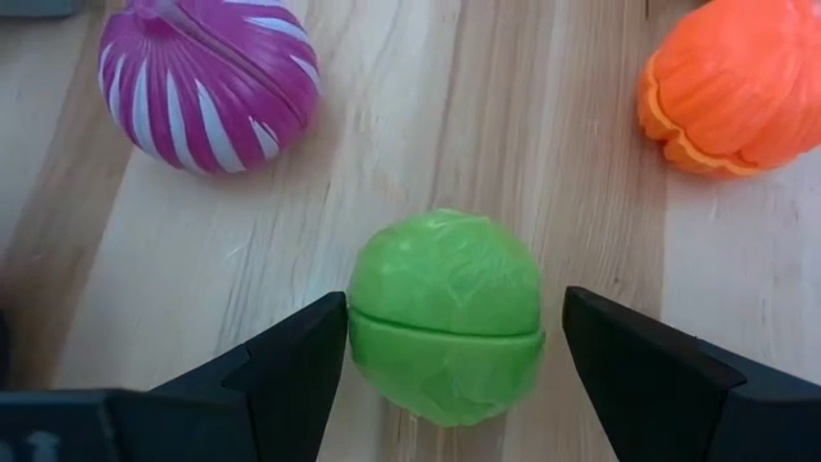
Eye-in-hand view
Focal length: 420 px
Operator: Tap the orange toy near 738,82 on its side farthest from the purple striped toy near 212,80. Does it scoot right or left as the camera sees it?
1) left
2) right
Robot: 1
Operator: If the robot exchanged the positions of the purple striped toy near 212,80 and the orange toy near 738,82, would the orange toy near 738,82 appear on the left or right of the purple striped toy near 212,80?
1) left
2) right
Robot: 1
